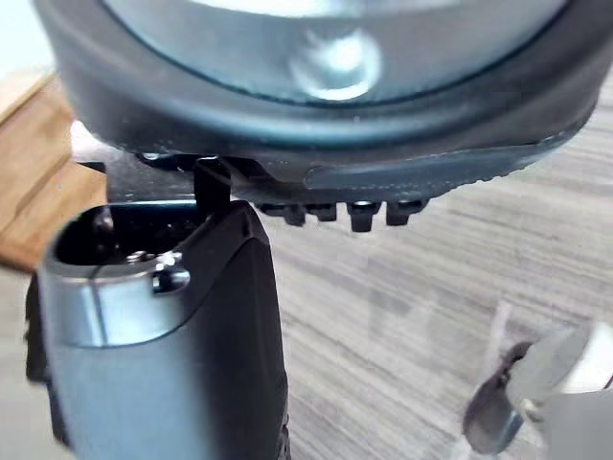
Prompt: Where along the depth axis is the surface at (329, 429), counting from the camera in inches?
Response: 22.1 inches

Prompt: Is the surface at (457, 123) in front of the surface at (487, 329), as seen from the camera? Return a boolean.
Response: True

Prompt: How much larger is the depth of the surface at (389, 369) than that of the surface at (418, 196) in inches?
Response: 18.7 inches

Prompt: How far from the surface at (487, 329) is the surface at (329, 429) in inches?
Response: 13.9 inches

Prompt: I need to know if the surface at (312, 359) is closer than 10 inches to the camera. Return a boolean.
Response: False

Prompt: Find the depth of the surface at (42, 200). (in inches)
Response: 35.8 inches

